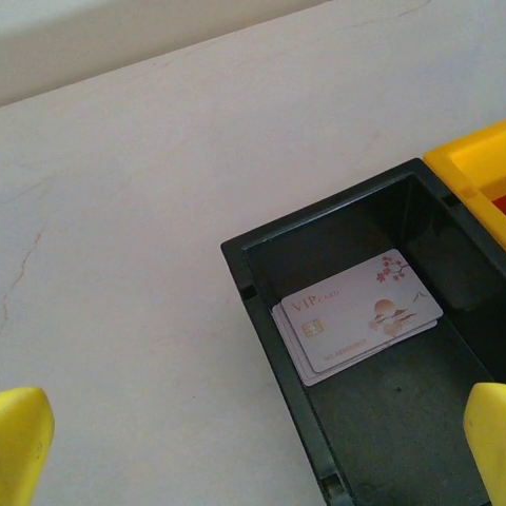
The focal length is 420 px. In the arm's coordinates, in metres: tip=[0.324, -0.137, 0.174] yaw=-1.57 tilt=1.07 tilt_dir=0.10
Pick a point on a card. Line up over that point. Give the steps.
Card: at (351, 313)
Spot straight below the gripper: (309, 483)
Offset right in the picture ≈ 0.034 m
Offset up in the picture ≈ 0.091 m
Picture right, in the arm's axes = (cos(yaw), sin(yaw)) = (cos(-1.57), sin(-1.57)) = (0.001, -1.000)
Picture up, in the arm's axes = (-sin(yaw), cos(yaw)) = (1.000, 0.001)
Move = offset right * picture right + offset up * picture up = 0.034 * (0.001, -1.000) + 0.091 * (1.000, 0.001) = (0.091, -0.034) m
New position = tip + move = (0.324, -0.137) + (0.091, -0.034) = (0.415, -0.171) m
Distance to move = sqrt(0.091^2 + (-0.034)^2) = 0.097 m
Lined up to begin with (within 0.02 m)? 0.097 >= 0.02, so no
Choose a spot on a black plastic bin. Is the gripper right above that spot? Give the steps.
Black plastic bin: at (380, 427)
Spot straight below the gripper: (309, 483)
Offset right in the picture ≈ 0.041 m
Offset up in the picture ≈ 0.025 m
Picture right, in the arm's axes = (cos(yaw), sin(yaw)) = (cos(-1.57), sin(-1.57)) = (0.001, -1.000)
Picture up, in the arm's axes = (-sin(yaw), cos(yaw)) = (1.000, 0.001)
Move = offset right * picture right + offset up * picture up = 0.041 * (0.001, -1.000) + 0.025 * (1.000, 0.001) = (0.025, -0.041) m
New position = tip + move = (0.324, -0.137) + (0.025, -0.041) = (0.349, -0.178) m
Distance to move = sqrt(0.025^2 + (-0.041)^2) = 0.048 m
Lined up (within 0.02 m)? 0.048 >= 0.02, so no
